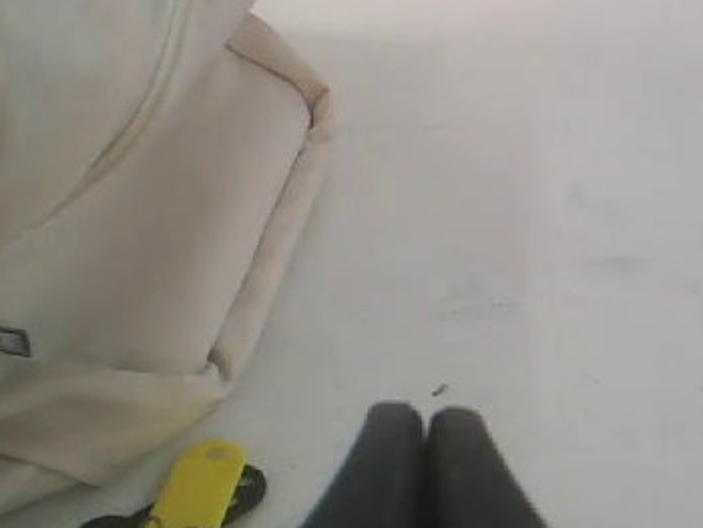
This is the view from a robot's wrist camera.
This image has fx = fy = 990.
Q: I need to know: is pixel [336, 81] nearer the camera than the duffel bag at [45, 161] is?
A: nope
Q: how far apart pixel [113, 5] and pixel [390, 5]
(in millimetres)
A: 395 millimetres
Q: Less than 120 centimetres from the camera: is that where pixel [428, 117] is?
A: yep
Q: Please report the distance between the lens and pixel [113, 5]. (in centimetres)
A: 24.2 centimetres
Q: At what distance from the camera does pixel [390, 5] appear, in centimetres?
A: 61.5 centimetres
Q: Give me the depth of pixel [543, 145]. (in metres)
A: 0.482 metres
